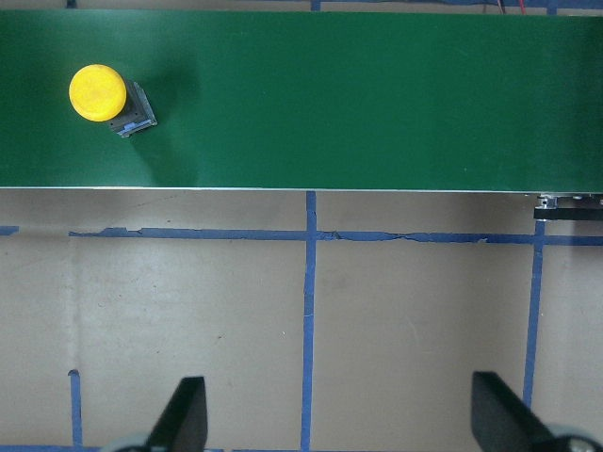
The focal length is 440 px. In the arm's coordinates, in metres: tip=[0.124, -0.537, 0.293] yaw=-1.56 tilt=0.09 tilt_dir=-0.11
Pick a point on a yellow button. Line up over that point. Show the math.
Yellow button: pixel (97, 88)
Where the gripper would land: (313, 275)
Offset right in the image ~ -0.154 m
Offset up in the image ~ 0.156 m
Image right, in the arm's axes = (cos(yaw), sin(yaw)) = (cos(-1.56), sin(-1.56)) = (0.011, -1.000)
Image up, in the arm's axes = (-sin(yaw), cos(yaw)) = (1.000, 0.011)
Move = offset right * image right + offset up * image up = -0.154 * (0.011, -1.000) + 0.156 * (1.000, 0.011) = (0.154, 0.156) m
Target = tip + move = (0.124, -0.537) + (0.154, 0.156) = (0.278, -0.381) m
Length of the move = sqrt(0.154**2 + 0.156**2) = 0.219 m
Lined up to begin with (within 0.02 m)? 0.219 >= 0.02, so no
